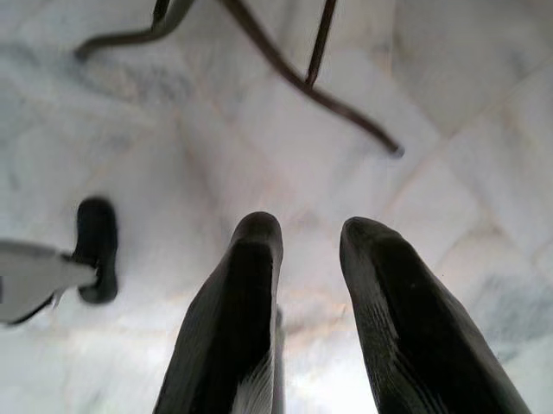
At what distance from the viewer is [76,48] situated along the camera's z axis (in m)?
0.679

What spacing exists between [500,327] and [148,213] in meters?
0.709

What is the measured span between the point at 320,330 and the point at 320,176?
0.291 meters

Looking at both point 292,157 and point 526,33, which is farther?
point 526,33

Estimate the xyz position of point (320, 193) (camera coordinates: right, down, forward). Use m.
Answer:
(0.084, -0.017, 0.670)

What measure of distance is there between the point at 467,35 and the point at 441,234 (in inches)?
18.93

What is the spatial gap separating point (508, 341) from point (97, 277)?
0.771 meters

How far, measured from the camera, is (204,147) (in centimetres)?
67.2

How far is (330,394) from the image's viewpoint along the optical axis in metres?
0.647

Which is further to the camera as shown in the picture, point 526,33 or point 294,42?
point 526,33

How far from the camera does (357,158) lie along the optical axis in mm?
675

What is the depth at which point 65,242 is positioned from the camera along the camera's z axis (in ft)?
2.149

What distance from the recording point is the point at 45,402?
64.2cm

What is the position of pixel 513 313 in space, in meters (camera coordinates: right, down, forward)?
(0.456, 0.214, 0.671)

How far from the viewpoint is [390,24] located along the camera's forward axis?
2.397ft

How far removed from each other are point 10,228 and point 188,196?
1.116 ft

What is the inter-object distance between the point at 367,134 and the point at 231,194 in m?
0.288

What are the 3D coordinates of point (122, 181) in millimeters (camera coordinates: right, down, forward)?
(-295, -40, 664)

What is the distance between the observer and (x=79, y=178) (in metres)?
0.663

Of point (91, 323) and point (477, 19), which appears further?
point (477, 19)

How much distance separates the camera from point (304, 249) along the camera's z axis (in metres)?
0.663
